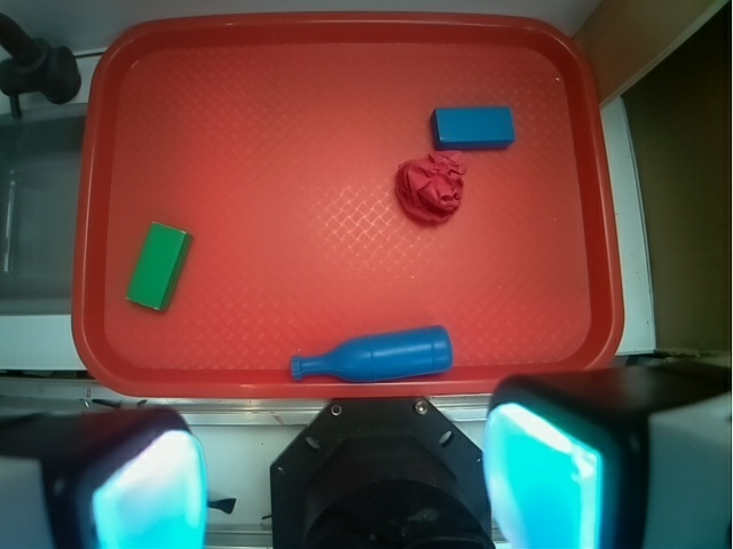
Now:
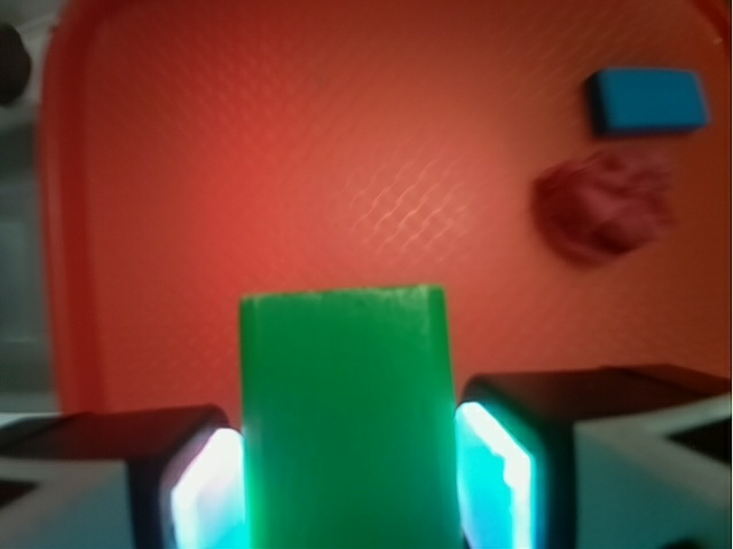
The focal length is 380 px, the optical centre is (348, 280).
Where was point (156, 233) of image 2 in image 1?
[155, 193]
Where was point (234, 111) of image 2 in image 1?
[214, 121]
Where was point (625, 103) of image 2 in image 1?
[452, 127]
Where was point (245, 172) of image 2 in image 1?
[217, 158]
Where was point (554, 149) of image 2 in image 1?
[411, 155]
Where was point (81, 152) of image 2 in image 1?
[111, 139]
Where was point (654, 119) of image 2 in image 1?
[471, 137]
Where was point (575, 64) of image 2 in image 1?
[428, 104]
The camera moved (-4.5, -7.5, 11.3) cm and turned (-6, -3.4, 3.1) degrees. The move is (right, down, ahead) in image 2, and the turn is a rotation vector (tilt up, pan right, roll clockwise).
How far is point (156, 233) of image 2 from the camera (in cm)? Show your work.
In image 1: (155, 193)
Lens distortion: small
Without the rotation = (155, 193) rotated by (6, 3.4, -3.1) degrees = (172, 163)
Disparity in y = 163 - 233 = -70 px
Pixels from centre = 163 - 280 = -117 px
Depth = (focal length * move down - pixels from centre * move ahead) / disparity = (380 * (-7.5) - (-117) * 11.3) / (-70) = (-2850 - (-1322.1)) / (-70) = -1527.9 / (-70) = 21.8 cm
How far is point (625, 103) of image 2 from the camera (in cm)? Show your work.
In image 1: (452, 127)
Lens distortion: too large to triangulate
Depth by eye ~ 18.2 cm
